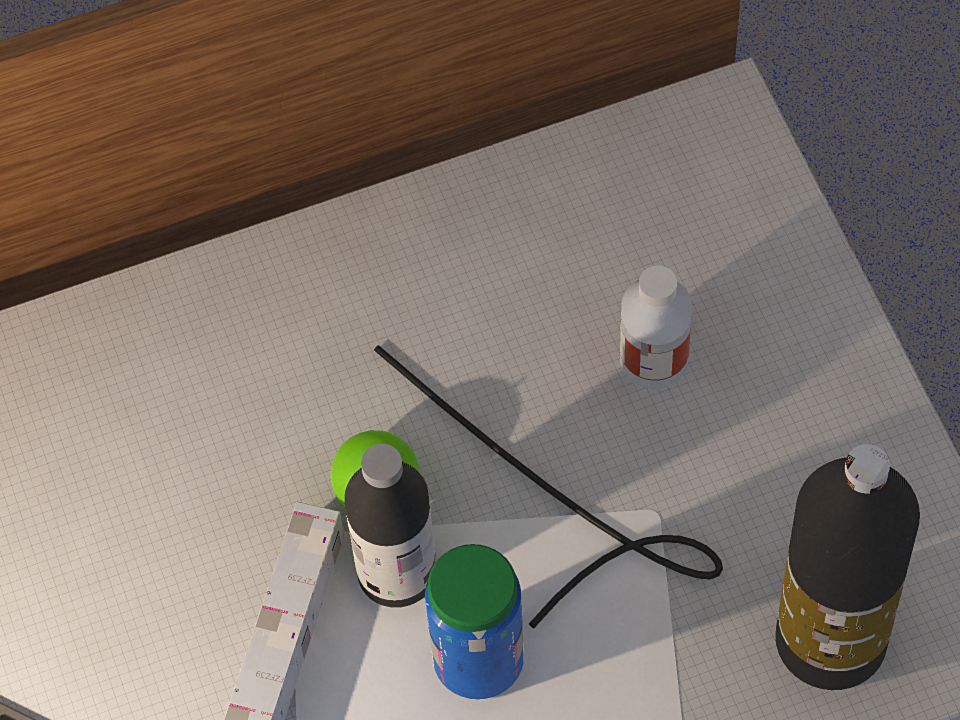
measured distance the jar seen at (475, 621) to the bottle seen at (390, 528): 0.10 m.
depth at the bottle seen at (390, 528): 2.06 m.
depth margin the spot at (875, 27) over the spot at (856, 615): 1.51 m.
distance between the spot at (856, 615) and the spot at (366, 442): 0.42 m.
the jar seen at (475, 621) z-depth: 2.02 m.
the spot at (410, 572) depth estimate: 2.13 m.
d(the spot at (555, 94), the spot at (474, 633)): 0.62 m.
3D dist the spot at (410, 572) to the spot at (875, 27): 1.61 m.
